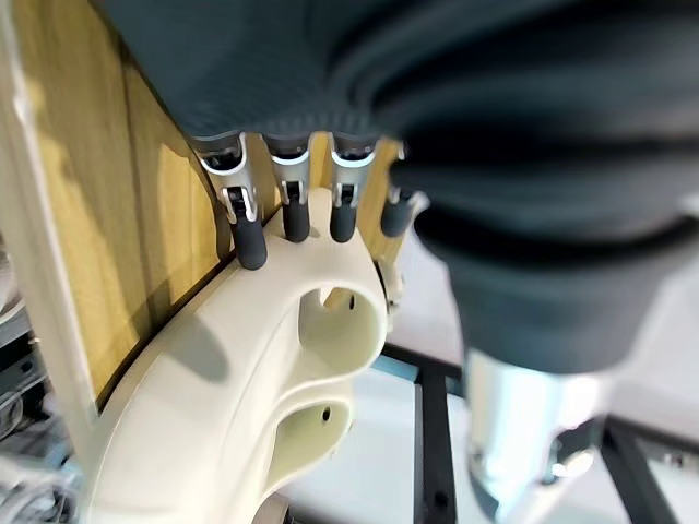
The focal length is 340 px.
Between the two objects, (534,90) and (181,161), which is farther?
(181,161)

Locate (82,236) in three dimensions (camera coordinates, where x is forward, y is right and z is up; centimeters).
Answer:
(10.1, -8.2, 1.4)

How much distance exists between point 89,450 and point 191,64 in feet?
0.449

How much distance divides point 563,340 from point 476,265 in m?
0.034

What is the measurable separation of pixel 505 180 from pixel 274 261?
113 millimetres

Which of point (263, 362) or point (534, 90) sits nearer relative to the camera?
point (534, 90)

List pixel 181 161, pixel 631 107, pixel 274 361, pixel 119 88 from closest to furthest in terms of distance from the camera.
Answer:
pixel 631 107 → pixel 119 88 → pixel 181 161 → pixel 274 361

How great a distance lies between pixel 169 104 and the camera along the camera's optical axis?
0.244 feet

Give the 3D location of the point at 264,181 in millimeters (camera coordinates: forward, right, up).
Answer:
(153, -42, 46)

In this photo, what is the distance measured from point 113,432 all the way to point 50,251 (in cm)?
6.8

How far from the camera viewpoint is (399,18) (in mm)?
49

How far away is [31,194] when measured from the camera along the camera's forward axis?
0.283 feet

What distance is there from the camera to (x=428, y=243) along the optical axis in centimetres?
8.3

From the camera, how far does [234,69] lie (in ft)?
0.213

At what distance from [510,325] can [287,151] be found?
89 millimetres

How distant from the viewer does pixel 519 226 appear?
0.068m

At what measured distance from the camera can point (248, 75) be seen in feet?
0.220

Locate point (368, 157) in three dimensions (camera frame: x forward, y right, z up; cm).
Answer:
(11.4, 0.4, 4.3)

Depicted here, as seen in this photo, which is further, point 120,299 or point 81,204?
point 120,299

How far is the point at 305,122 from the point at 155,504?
0.438 ft

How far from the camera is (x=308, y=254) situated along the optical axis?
0.161 metres

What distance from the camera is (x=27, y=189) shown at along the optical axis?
8.5 centimetres

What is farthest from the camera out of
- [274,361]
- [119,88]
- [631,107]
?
[274,361]
